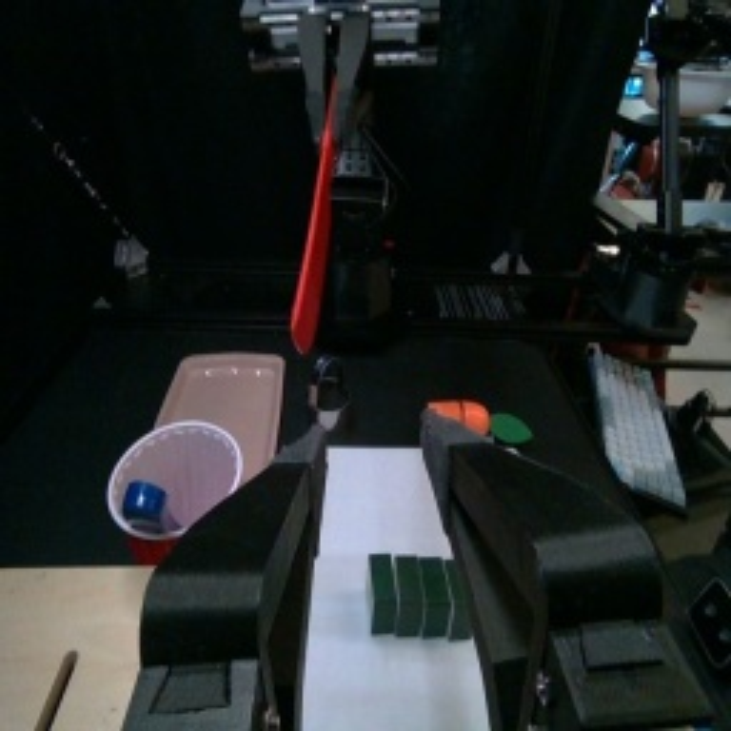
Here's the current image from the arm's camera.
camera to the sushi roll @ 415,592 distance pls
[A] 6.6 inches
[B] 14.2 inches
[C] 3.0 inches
[B]
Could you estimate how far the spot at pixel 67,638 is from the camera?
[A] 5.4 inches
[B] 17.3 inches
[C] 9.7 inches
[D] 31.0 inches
[C]
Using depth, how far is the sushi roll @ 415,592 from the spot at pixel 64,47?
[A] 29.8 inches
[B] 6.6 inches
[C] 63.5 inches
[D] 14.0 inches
[A]
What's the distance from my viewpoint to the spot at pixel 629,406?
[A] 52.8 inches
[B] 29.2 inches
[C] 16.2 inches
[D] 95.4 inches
[B]
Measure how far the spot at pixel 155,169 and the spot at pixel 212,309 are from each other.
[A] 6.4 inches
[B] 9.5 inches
[B]
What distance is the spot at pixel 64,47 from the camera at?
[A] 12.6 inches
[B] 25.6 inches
[B]
